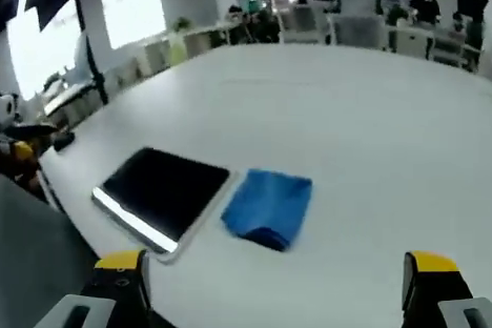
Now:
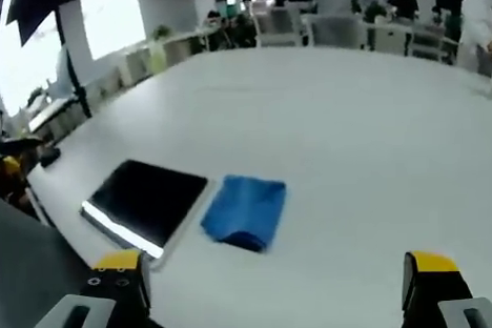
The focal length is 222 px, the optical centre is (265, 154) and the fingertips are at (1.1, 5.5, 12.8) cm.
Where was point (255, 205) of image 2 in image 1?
[282, 201]
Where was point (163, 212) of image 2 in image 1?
[180, 204]
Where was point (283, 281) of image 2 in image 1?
[304, 282]
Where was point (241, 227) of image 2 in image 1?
[264, 223]
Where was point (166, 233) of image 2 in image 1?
[183, 226]
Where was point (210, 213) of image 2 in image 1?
[232, 207]
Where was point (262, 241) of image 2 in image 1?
[285, 239]
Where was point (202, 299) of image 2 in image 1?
[218, 297]
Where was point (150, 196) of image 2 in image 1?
[168, 185]
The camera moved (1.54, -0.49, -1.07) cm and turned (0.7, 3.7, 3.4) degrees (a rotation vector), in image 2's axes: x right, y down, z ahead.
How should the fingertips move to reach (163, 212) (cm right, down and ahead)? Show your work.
Same point in image 1: (180, 204)
Lens distortion: too large to triangulate
Depth ≈ 27.9 cm
Right of the camera ≈ -14.2 cm
Down from the camera ≈ 8.2 cm
Offset = (right, down, depth) - fingertips = (-14.2, 8.2, 27.9) - (1.1, 5.5, 12.8) = (-15.3, 2.7, 15.1) cm
Would the fingertips close on that exact spot? no
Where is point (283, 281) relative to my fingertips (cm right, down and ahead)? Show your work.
Same point in image 1: (304, 282)
Lens distortion: too large to triangulate
Depth ≈ 20.0 cm
Right of the camera ≈ 1.8 cm
Down from the camera ≈ 13.0 cm
Offset = (right, down, depth) - fingertips = (1.8, 13.0, 20.0) - (1.1, 5.5, 12.8) = (0.7, 7.5, 7.2) cm
Would the fingertips close on that exact spot? no
